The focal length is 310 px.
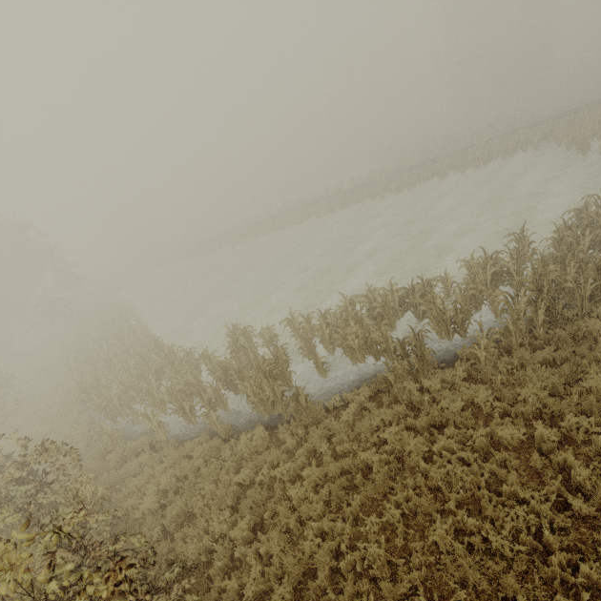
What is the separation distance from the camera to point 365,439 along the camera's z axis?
8.07m

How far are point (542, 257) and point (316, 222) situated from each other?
85.3ft

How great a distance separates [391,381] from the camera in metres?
8.67

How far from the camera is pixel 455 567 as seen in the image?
5372 millimetres

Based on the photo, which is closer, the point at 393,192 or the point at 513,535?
the point at 513,535

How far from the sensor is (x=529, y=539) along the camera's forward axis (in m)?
5.15

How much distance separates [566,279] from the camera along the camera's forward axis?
8551 millimetres

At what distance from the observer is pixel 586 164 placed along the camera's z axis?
1880cm

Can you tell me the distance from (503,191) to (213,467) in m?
23.6

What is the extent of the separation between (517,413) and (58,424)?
60.4 ft

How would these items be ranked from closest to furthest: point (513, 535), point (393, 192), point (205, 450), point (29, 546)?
point (29, 546)
point (513, 535)
point (205, 450)
point (393, 192)

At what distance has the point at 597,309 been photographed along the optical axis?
8203 millimetres

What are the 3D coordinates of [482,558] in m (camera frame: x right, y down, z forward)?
(3.19, 4.53, 5.33)

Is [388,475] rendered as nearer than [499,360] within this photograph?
Yes

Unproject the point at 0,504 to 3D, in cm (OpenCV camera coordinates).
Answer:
(-655, 444, 664)

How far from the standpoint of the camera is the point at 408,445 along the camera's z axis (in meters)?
7.35

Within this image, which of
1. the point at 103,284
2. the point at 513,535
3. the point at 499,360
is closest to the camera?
the point at 513,535

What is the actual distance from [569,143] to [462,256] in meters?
14.7

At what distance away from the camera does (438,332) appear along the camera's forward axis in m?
10.3

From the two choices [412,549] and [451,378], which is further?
[451,378]

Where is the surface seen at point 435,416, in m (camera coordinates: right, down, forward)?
(3.35, 2.87, 7.55)
